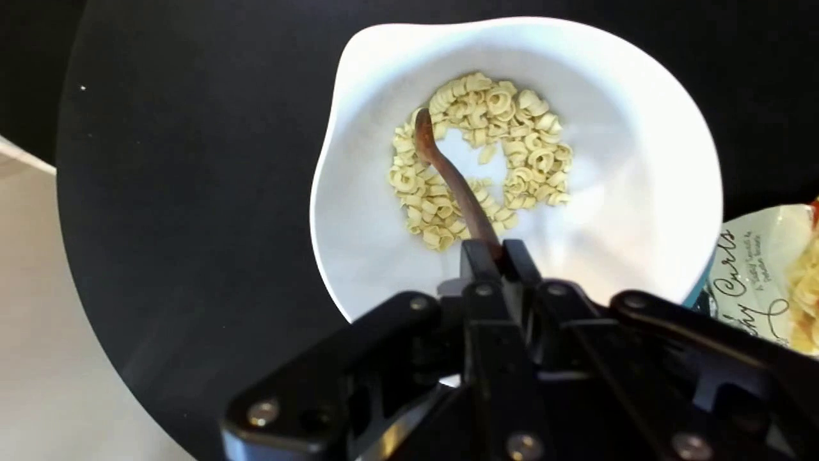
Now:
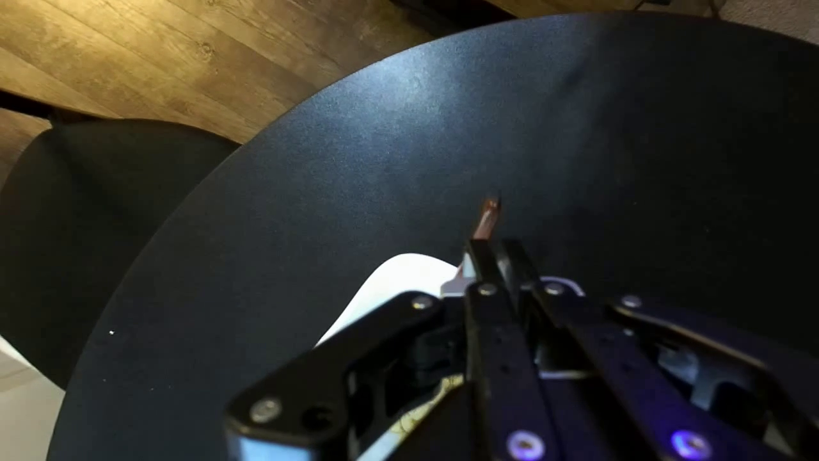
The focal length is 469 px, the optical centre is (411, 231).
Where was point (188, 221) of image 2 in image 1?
out of view
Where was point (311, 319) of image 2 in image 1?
[274, 70]
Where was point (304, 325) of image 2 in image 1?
[268, 77]
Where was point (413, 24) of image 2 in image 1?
out of view
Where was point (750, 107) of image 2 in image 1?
out of view
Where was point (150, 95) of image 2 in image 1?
out of view
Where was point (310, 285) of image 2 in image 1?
[267, 34]
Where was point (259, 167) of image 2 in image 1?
out of view
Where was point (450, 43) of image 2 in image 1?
out of view
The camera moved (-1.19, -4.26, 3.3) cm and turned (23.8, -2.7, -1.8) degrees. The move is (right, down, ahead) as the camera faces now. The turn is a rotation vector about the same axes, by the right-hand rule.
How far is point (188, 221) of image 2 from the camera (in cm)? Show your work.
Same point in image 1: out of view, so can't triangulate
Depth by eye ~ 41.9 cm
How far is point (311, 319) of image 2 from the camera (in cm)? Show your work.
Same point in image 1: (274, 70)
Lens distortion: small
With the camera's turn undone = (274, 70) rotated by (-23.8, 2.7, 1.8) degrees = (306, 268)
Shift in y = 268 - 319 = -51 px
Pixels from centre = 268 - 231 = 37 px
Depth = (focal length * move down - pixels from centre * move ahead) / shift = (469 * (-4.26) - 37 * 3.3) / (-51) = (-1997.94 - 122.1) / (-51) = -2120.04 / (-51) = 41.6 cm
